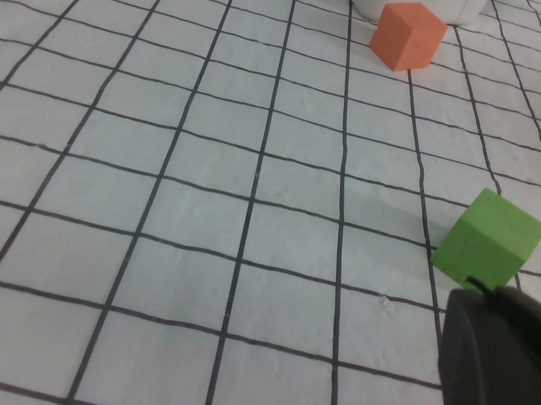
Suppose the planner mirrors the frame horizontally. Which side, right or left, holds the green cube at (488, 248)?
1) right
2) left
2)
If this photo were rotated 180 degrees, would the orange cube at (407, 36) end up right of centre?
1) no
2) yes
1)
